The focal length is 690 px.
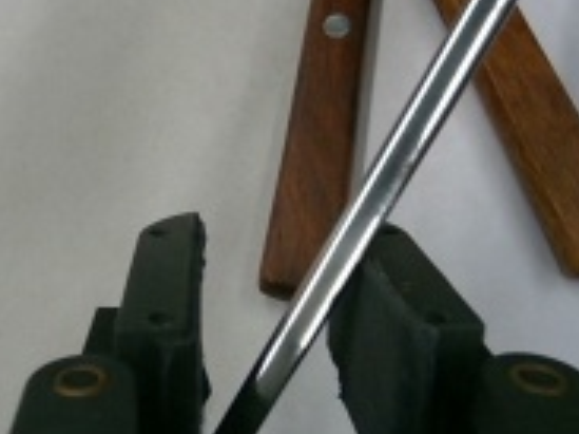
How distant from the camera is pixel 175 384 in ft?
0.235

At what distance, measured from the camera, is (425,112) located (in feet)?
0.281

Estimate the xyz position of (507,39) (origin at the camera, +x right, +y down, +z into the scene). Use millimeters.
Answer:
(46, -38, 152)

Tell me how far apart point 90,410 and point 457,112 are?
11.8 cm

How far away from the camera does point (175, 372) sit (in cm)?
7.1

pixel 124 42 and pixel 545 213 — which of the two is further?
pixel 124 42

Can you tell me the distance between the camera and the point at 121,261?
0.502 feet

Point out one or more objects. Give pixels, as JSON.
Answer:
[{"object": "handle", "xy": [397, 159]}]

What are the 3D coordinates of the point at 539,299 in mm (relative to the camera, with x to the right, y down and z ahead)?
(50, 17, 147)

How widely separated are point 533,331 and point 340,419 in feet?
0.141

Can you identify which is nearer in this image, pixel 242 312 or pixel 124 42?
pixel 242 312

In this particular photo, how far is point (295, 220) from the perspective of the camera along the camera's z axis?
144 mm

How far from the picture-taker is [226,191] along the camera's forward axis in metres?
0.157

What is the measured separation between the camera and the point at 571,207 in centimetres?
14.1

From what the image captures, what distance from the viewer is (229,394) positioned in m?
0.143

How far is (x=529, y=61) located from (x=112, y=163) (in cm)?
9.5

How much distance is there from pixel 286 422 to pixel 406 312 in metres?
0.074
